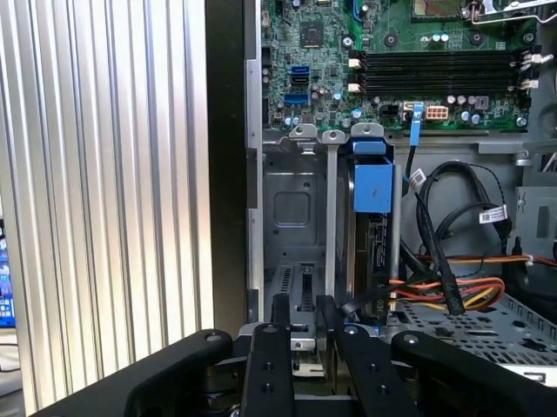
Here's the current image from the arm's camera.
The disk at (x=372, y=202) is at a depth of 191 millimeters.
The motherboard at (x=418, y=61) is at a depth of 308 millimeters.
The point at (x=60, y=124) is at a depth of 370 millimeters.
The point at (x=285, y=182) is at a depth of 349 millimeters.
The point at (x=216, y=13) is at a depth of 169 millimeters.
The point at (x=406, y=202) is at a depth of 343 millimeters.
